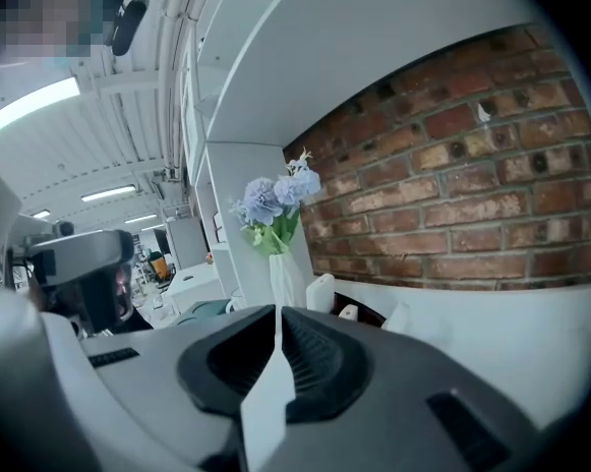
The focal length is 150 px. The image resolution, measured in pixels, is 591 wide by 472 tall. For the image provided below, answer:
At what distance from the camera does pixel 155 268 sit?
2687 mm

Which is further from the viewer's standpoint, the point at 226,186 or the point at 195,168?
the point at 195,168

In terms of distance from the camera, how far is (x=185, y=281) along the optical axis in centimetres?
113.7

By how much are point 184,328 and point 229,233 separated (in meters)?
0.273

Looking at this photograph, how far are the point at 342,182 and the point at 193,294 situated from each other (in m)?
1.193

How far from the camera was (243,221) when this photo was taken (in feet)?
0.997

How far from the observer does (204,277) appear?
46.17 inches

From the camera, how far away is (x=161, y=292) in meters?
2.391

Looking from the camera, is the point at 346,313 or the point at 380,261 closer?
the point at 346,313

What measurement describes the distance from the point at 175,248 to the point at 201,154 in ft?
7.523

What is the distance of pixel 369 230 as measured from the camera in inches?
15.45

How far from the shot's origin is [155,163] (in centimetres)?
205.7

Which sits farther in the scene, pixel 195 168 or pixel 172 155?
pixel 172 155

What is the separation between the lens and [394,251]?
0.355 m

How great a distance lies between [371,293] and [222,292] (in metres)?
1.112

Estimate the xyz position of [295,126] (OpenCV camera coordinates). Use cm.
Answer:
(0.6, -27.9, 34.3)

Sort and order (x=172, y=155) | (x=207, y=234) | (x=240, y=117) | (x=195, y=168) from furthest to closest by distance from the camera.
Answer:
(x=172, y=155)
(x=207, y=234)
(x=195, y=168)
(x=240, y=117)

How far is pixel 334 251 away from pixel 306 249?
0.103 metres

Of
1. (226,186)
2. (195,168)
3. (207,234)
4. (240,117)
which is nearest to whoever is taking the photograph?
(240,117)

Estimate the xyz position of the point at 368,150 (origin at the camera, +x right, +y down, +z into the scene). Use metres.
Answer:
(0.183, -0.207, 0.333)

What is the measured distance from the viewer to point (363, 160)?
351mm

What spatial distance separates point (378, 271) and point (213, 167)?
49.2cm

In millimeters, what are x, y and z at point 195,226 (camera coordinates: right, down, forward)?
(-1602, -151, 2168)
